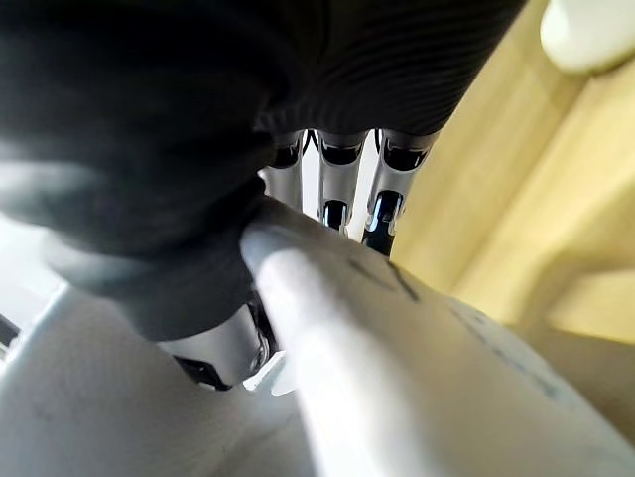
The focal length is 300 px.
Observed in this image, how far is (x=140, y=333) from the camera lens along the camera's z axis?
0.069 m

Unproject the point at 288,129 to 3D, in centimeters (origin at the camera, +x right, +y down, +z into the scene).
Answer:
(-0.5, -3.0, 7.3)

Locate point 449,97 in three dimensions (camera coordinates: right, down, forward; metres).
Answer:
(0.033, -0.036, 0.070)

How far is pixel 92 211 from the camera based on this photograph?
46mm

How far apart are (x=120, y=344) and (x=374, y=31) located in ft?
0.316

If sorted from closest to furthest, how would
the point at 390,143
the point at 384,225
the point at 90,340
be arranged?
the point at 90,340, the point at 390,143, the point at 384,225

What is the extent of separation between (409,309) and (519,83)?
205 mm

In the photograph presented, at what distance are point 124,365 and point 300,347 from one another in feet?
0.209

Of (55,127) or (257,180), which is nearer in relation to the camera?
(55,127)

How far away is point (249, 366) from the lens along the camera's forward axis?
9.7cm

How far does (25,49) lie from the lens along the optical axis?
30mm

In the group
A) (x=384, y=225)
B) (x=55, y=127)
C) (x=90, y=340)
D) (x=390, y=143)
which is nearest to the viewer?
(x=55, y=127)

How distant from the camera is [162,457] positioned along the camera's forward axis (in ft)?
0.299

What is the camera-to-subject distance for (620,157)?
14.3 centimetres

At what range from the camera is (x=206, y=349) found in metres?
0.081

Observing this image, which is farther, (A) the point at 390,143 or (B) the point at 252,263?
(A) the point at 390,143

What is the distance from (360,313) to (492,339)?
37mm

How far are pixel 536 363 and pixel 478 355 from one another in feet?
0.094

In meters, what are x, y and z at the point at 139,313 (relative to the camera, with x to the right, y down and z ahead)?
(-0.035, 0.013, 0.062)

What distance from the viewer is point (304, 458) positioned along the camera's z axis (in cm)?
9.2

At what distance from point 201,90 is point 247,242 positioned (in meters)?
0.033

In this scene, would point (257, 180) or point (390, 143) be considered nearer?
point (257, 180)

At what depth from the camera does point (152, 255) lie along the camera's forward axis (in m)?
0.056
